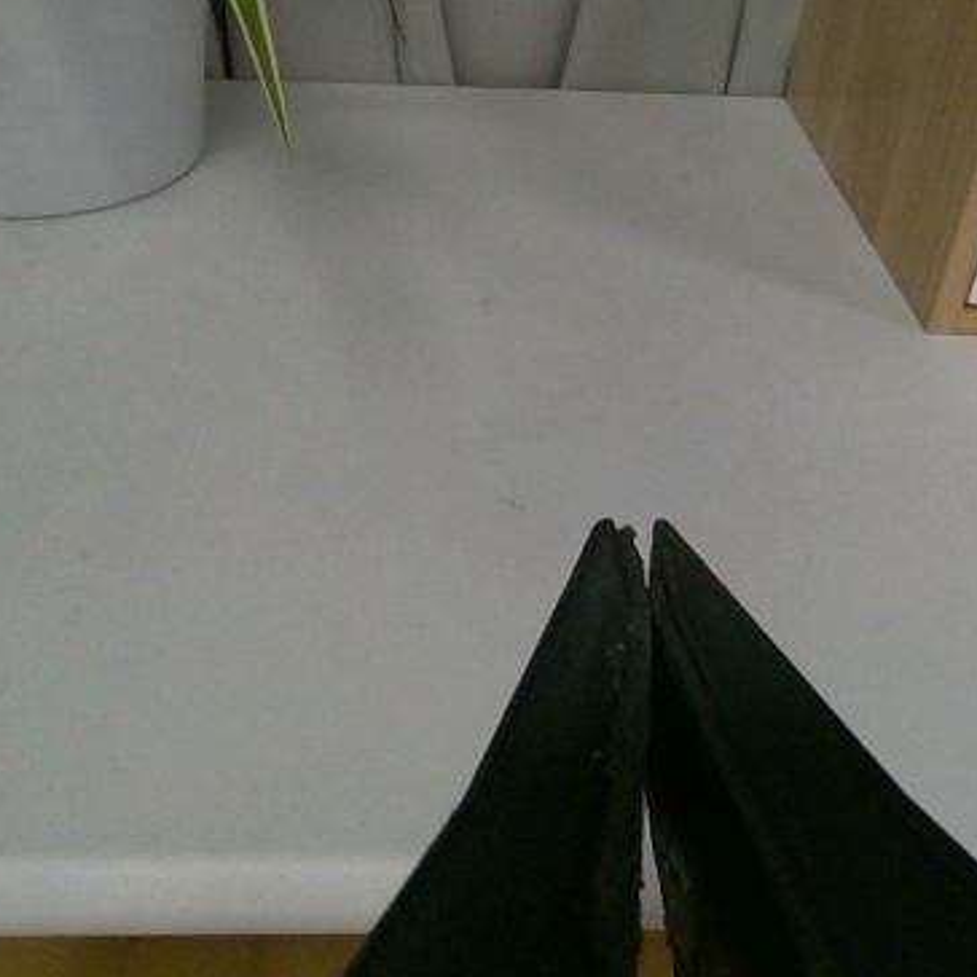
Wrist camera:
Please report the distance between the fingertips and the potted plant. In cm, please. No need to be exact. around 41 centimeters
